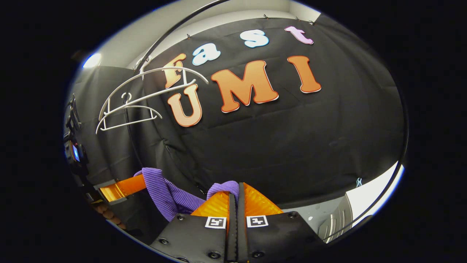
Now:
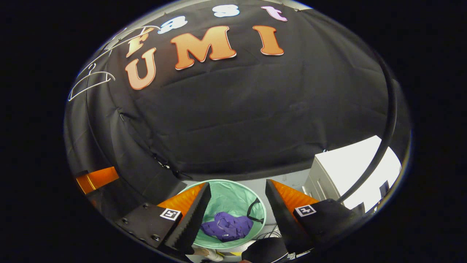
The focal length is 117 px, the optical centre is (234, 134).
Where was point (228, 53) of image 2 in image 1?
[271, 95]
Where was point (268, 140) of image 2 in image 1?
[308, 176]
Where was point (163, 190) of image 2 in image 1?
hidden
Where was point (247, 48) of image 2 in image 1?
[287, 87]
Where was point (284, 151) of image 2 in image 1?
[322, 184]
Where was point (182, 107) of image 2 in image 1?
[230, 148]
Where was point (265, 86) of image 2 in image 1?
[307, 127]
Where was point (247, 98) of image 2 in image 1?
[291, 140]
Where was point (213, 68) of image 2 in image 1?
[259, 112]
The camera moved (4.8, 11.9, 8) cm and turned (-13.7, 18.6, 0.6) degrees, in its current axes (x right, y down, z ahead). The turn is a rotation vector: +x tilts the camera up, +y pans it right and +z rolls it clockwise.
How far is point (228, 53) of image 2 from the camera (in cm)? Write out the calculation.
Same point in image 1: (271, 95)
Lens distortion: too large to triangulate
Depth ~ 54.9 cm
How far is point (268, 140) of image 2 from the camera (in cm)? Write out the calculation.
Same point in image 1: (308, 176)
Lens distortion: too large to triangulate
Depth ~ 89.2 cm
